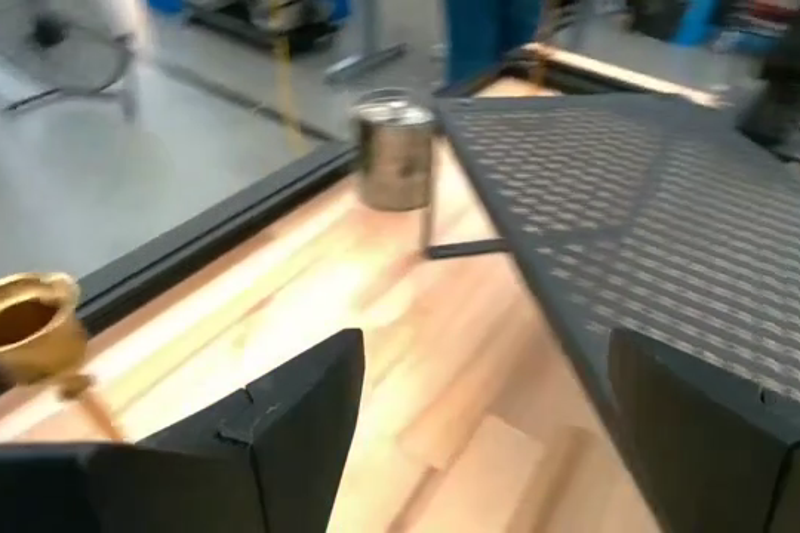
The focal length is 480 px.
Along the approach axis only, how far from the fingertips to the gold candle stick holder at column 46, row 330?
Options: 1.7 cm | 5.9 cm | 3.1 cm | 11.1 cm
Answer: 3.1 cm
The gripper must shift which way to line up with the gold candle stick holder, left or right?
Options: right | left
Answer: left
